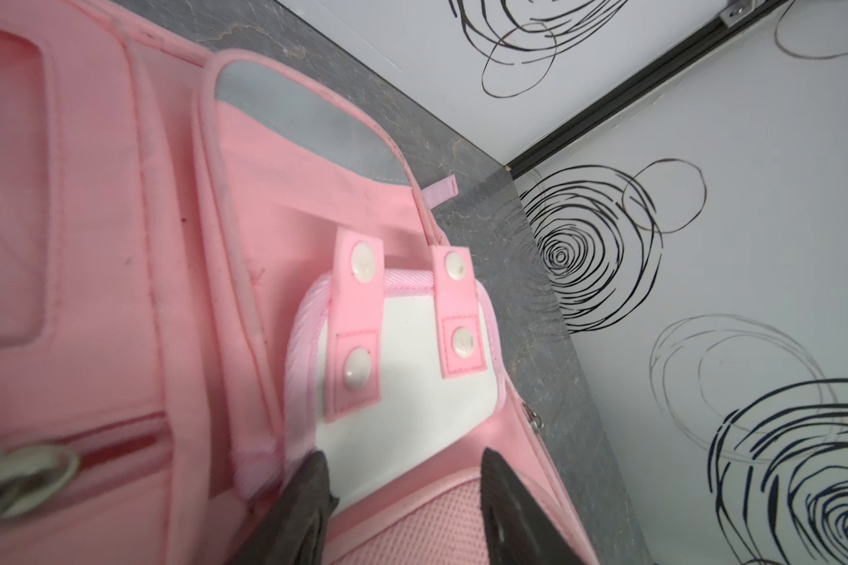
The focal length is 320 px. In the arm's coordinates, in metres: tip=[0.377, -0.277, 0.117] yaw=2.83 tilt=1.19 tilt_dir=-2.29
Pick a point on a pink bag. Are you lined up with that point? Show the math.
Pink bag: at (218, 304)
Where the gripper would land if lowered vertically: (369, 470)
Gap right in the picture ≈ -0.053 m
Gap up in the picture ≈ 0.043 m
Picture right, in the arm's axes = (cos(yaw), sin(yaw)) = (cos(2.83), sin(2.83)) = (-0.952, 0.307)
Picture up, in the arm's axes = (-sin(yaw), cos(yaw)) = (-0.307, -0.952)
Move = gap right × picture right + gap up × picture up = -0.053 × (-0.952, 0.307) + 0.043 × (-0.307, -0.952) = (0.037, -0.057) m
Goal = tip + move = (0.377, -0.277) + (0.037, -0.057) = (0.414, -0.334) m
Distance to move = √(0.037² + (-0.057)²) = 0.068 m
Lined up (within 0.02 m)? 0.068 ≥ 0.02, so no
